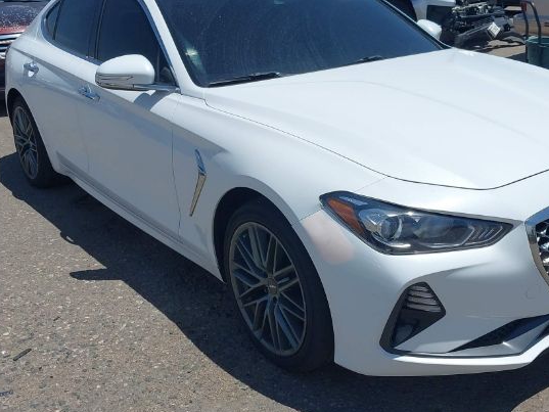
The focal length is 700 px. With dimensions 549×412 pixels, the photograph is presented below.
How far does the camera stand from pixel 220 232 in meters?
3.22

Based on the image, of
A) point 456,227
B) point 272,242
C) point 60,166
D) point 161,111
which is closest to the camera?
point 456,227

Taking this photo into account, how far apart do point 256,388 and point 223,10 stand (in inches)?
78.1

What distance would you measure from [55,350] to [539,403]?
2.16 metres

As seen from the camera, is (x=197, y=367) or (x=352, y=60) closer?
(x=197, y=367)

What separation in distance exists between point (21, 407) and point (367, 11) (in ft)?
9.45

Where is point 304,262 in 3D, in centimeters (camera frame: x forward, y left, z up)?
(267, -11, -21)

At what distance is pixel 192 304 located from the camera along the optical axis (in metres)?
3.70

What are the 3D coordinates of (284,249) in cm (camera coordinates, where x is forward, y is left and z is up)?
(279, -4, -17)

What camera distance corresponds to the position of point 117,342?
3.40 m

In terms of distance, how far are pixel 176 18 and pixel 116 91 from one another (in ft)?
1.73

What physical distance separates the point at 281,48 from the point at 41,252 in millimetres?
2029

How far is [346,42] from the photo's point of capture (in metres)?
3.91

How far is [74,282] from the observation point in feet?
13.3

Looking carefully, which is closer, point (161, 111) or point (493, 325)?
point (493, 325)

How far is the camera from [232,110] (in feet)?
10.3

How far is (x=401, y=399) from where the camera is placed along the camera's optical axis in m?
2.86

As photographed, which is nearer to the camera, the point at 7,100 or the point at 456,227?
the point at 456,227

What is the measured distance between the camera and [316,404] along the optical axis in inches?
113

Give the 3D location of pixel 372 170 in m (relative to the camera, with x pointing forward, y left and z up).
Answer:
(2.57, -0.36, 0.13)

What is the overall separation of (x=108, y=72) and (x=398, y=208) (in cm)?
169

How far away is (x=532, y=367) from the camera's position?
2.97 m

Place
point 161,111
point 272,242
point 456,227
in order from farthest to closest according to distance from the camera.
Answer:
point 161,111 > point 272,242 > point 456,227
